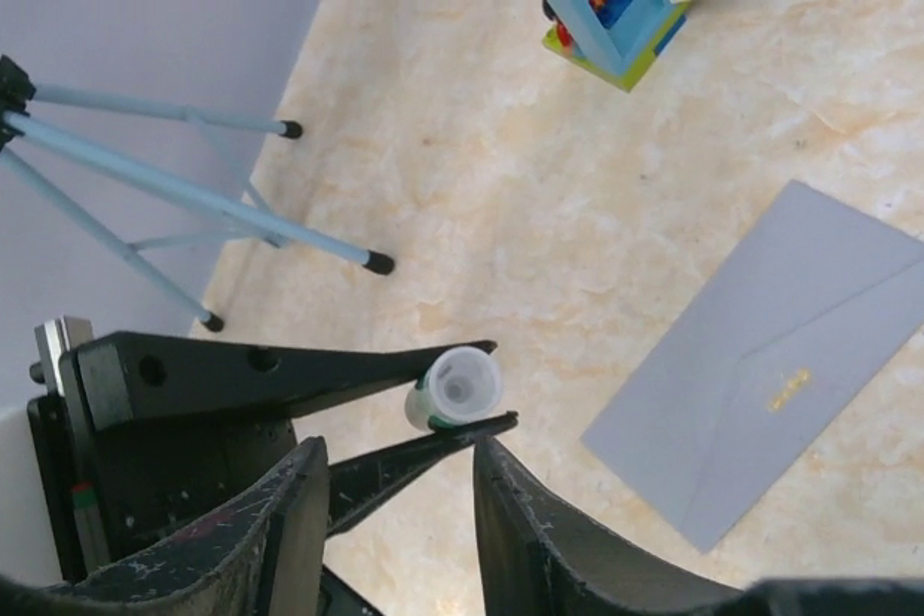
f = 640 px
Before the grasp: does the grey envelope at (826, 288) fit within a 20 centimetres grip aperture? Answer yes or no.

yes

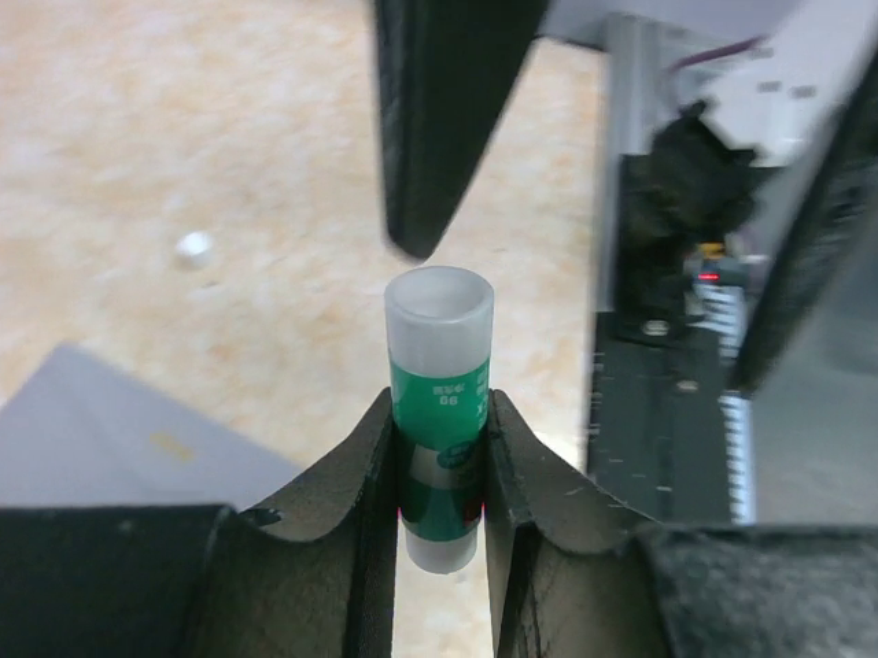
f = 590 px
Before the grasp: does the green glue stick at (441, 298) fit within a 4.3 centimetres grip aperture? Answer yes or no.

yes

